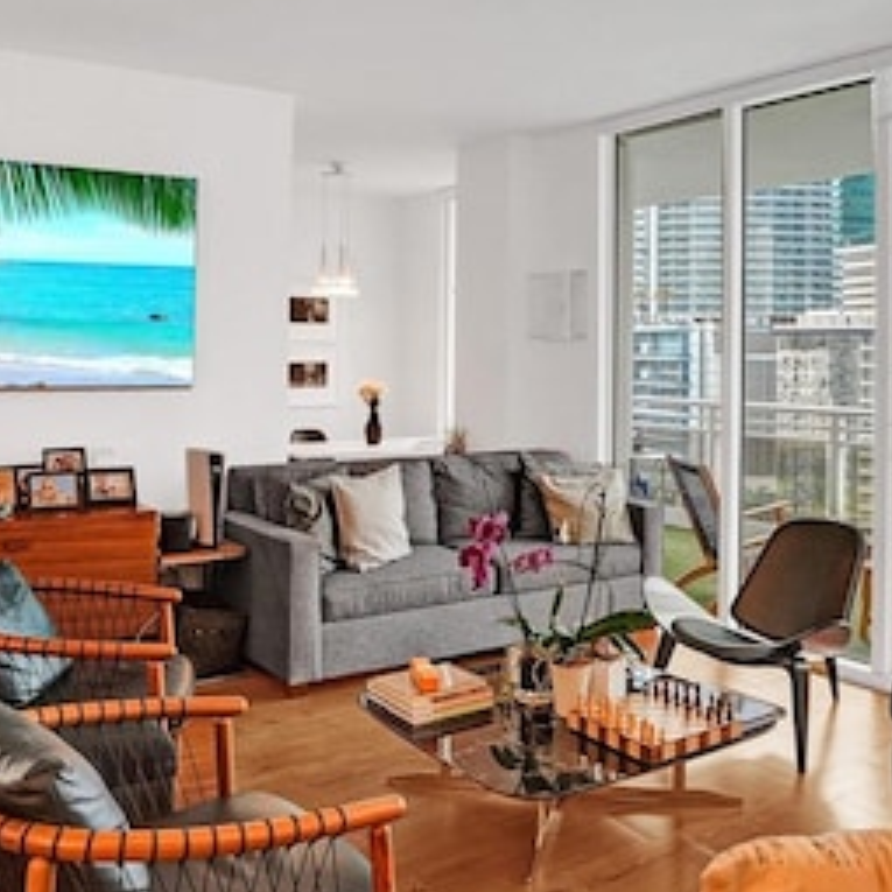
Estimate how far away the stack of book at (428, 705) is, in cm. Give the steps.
Endpoints: (364, 707), (491, 685)
Physical span: about 36.0 cm
Span in the image = sqrt((491 - 364)^2 + (707 - 685)^2) = 129 px
Focal length: about 1100 px
Distance = focal length * physical span / span in the image = 1100 * 36.0 / 129 = 307.0 cm
